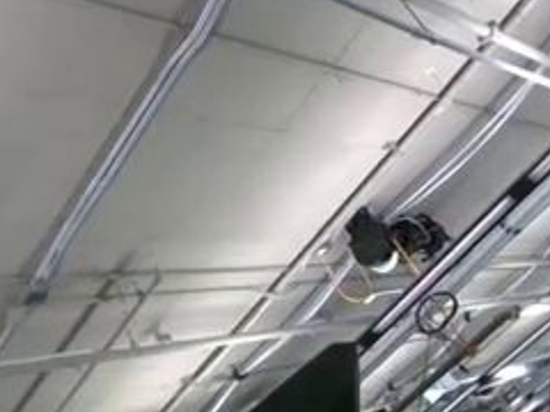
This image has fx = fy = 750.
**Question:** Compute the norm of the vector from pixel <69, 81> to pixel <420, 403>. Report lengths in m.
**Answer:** I get 2.651 m.

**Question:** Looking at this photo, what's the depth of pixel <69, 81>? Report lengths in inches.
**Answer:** 76.0 in or so.

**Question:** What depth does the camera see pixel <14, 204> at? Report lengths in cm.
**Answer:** I'd say 215.8 cm.

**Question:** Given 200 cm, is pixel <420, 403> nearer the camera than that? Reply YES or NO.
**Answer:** NO

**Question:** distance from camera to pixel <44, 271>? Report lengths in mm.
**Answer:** About 2365 mm.

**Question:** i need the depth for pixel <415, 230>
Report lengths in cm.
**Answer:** 287.1 cm from the camera.

